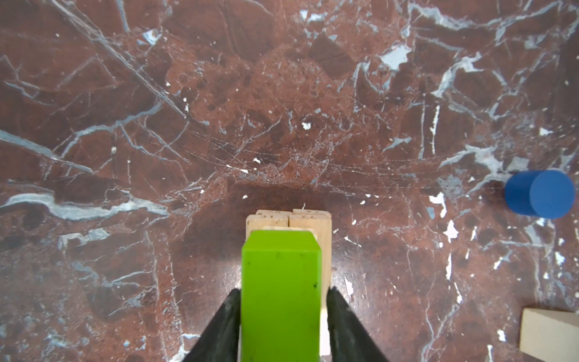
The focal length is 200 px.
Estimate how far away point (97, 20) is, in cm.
14.4
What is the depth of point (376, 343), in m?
0.150
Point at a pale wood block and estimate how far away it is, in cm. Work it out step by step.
Location: (256, 221)
Edges: (245, 228), (285, 215)
Apparent span = sqrt((285 - 245)^2 + (228 - 215)^2) = 42 px
Physical span: about 2.5 cm
Distance from the camera = focal length * physical span / apparent span = 200 * 2.5 / 42 = 11.9 cm
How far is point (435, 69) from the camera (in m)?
0.146
